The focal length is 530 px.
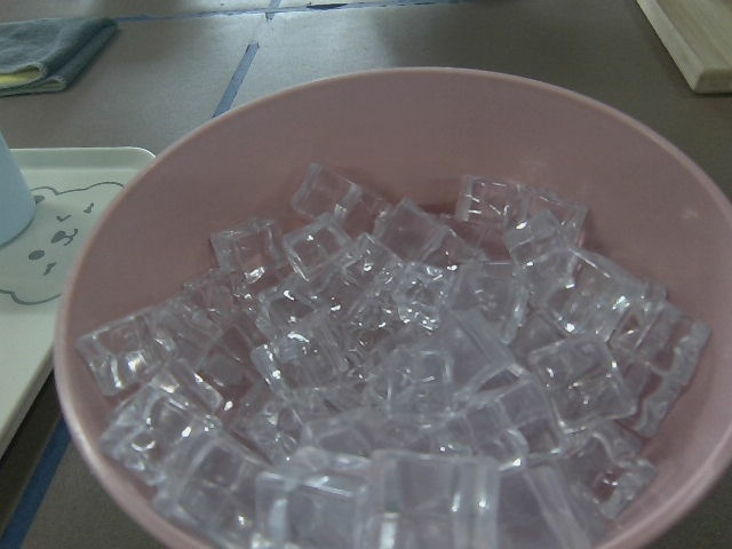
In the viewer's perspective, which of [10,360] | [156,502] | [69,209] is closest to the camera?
[156,502]

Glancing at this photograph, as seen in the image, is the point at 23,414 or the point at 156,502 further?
the point at 23,414

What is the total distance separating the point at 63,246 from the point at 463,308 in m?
0.250

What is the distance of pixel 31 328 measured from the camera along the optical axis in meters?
0.275

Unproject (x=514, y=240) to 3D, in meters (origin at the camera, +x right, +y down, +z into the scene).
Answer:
(0.059, -0.015, 0.214)

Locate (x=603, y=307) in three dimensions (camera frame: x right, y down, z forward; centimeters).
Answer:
(7.9, 1.0, 17.7)

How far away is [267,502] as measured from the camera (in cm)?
12.4

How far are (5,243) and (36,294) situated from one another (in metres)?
0.055

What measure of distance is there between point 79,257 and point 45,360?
4.25 inches

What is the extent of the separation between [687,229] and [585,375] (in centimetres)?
6.2

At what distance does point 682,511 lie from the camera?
10.7 cm

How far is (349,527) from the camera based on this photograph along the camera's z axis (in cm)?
11.7

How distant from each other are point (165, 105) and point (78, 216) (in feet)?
0.441

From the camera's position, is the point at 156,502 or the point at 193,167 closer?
the point at 156,502

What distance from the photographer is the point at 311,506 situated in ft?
0.395

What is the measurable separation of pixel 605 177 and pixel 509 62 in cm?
25.2

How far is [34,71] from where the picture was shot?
0.454m

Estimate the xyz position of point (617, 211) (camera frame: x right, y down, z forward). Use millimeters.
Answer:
(95, -25, 202)

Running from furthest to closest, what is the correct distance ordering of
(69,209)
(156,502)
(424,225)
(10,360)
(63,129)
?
(63,129)
(69,209)
(10,360)
(424,225)
(156,502)

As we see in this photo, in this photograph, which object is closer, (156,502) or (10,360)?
(156,502)

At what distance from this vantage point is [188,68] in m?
0.463

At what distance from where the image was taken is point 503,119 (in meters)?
0.221

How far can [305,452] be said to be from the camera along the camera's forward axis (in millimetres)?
141
